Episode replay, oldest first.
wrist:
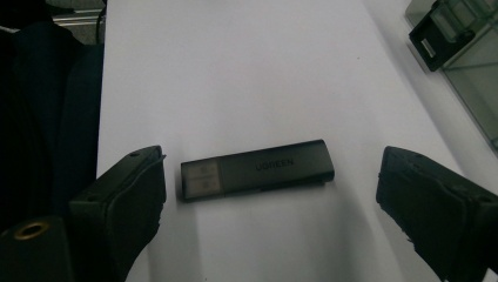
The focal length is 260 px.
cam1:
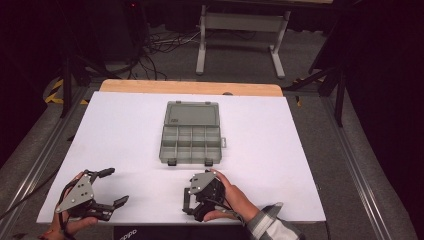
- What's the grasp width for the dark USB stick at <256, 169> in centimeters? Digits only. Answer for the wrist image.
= 1.6
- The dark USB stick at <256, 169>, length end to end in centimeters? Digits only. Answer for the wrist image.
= 6.2
